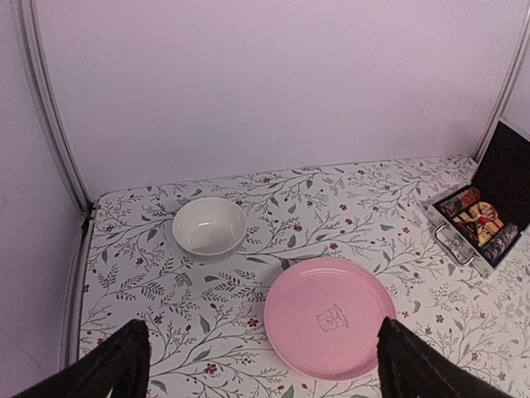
[request] From this view, does the white bowl at (x=210, y=224) appear wider than 220mm?
Options: Yes | No
[reply] No
[request] left or right: which way does the white bowl at (x=210, y=224) go to reach the case at (x=501, y=178)?
Options: left | right
[reply] right
[request] The pink plate at (x=326, y=306) is the target. Which way does the white bowl at (x=210, y=224) have to move in the image to reach it, right or left?
Options: left | right
[reply] right
[request] From the pink plate at (x=326, y=306), which vertical direction in the image leads to the white bowl at (x=210, y=224)? Say up or down.
Options: down | up
[reply] up
[request] Which is it in the photo: is the case at (x=501, y=178) up or down from the pink plate at (x=326, y=306)?
Options: down | up
[reply] up
